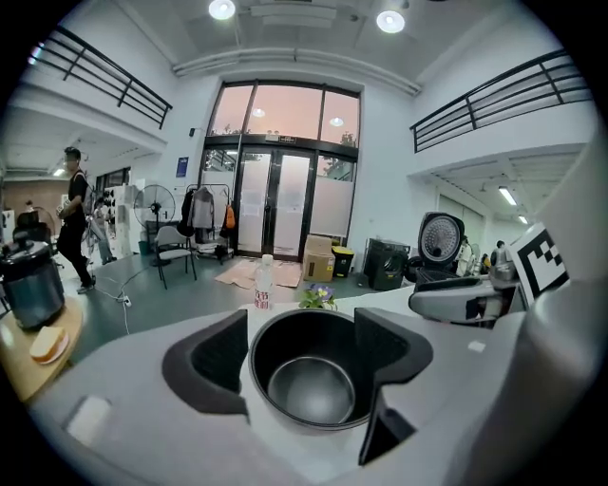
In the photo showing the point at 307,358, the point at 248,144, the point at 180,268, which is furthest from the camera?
the point at 248,144

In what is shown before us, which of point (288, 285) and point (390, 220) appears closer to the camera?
point (288, 285)

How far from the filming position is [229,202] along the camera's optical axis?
2486mm

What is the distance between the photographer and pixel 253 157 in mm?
2700

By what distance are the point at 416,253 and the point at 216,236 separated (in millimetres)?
4800

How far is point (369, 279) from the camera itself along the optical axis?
238.5 cm

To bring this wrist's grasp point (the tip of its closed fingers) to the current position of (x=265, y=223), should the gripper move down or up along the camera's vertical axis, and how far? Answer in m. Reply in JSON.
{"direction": "up", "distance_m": 0.432}

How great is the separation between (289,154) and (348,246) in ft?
7.739

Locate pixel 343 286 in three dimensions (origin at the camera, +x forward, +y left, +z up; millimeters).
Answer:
(2324, -709, -769)

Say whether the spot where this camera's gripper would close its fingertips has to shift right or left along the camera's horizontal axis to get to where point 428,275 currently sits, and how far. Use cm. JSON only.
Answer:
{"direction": "right", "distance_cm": 54.7}

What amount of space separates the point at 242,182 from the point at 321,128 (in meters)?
2.092

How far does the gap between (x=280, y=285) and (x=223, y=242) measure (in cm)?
154.5

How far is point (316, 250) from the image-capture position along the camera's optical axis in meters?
2.561

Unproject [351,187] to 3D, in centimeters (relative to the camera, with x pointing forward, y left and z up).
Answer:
(295.1, -108.4, 118.6)

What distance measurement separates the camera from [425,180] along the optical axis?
2682 millimetres

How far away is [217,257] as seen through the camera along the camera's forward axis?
8.731 feet

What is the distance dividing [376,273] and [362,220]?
1.137 metres

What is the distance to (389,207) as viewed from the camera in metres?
2.764

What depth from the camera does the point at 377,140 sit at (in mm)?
2486

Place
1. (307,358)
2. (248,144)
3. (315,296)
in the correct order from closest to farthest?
1. (307,358)
2. (315,296)
3. (248,144)

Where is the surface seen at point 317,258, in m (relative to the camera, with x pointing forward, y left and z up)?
(2.310, -0.261, -0.286)

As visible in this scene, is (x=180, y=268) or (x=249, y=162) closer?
(x=180, y=268)

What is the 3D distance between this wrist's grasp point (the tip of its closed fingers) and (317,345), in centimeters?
27.7

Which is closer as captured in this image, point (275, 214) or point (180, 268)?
point (180, 268)

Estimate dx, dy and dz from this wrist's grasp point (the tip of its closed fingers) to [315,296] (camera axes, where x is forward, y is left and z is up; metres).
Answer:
(0.284, -0.032, -0.106)

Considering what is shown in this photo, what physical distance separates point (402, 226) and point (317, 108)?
3305 mm

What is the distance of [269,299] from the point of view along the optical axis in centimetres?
39.0
